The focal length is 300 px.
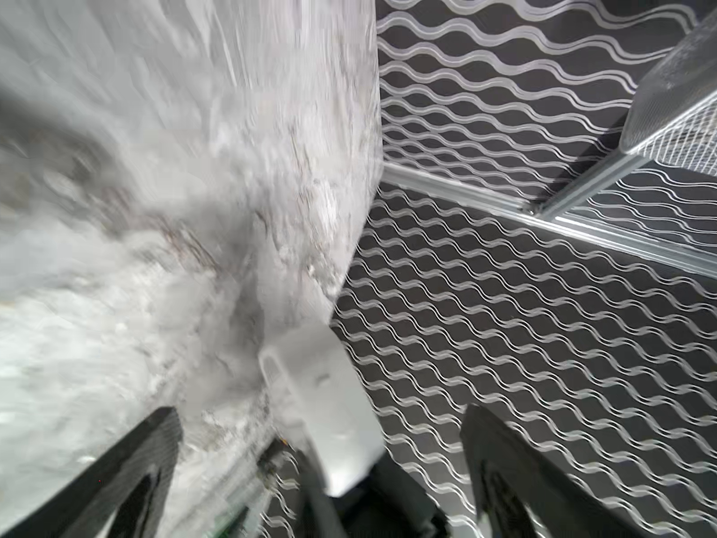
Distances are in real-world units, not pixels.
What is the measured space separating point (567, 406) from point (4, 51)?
3.013 ft

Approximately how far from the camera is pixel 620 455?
27.55 inches

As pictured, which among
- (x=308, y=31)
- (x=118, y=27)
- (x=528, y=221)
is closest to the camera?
(x=118, y=27)

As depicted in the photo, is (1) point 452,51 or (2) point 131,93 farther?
(1) point 452,51

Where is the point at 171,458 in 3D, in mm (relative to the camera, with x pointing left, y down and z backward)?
(57, 53, -87)

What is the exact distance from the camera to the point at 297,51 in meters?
0.225

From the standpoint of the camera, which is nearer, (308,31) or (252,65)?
(252,65)

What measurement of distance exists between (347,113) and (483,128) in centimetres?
32.1

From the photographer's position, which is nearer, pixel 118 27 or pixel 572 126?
pixel 118 27

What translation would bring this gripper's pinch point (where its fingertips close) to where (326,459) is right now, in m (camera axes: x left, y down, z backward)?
(0.009, 0.062, -0.090)

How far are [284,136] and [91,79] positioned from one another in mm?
159

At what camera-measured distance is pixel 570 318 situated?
2.488ft

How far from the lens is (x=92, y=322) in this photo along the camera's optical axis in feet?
0.451

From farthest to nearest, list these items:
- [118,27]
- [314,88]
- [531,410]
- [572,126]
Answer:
1. [531,410]
2. [572,126]
3. [314,88]
4. [118,27]

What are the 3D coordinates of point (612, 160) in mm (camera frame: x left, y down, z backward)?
(-391, -160, -511)

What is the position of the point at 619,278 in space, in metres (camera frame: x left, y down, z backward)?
(-0.592, 0.017, -0.769)

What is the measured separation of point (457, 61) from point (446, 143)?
0.653 feet

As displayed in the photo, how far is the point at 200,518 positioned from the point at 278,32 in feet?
1.690

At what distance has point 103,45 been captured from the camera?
10.2cm

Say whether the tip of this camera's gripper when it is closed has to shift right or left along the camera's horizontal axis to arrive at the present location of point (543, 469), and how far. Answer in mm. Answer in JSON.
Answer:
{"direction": "right", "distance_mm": 53}

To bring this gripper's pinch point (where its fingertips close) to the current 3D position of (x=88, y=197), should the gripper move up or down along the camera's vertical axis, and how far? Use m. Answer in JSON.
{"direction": "up", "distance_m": 0.075}

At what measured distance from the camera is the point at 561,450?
709 mm

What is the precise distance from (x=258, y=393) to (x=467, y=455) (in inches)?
14.83

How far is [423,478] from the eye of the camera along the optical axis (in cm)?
72.0

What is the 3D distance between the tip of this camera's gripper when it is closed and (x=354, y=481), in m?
0.128

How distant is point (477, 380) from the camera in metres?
0.748

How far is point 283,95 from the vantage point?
0.748ft
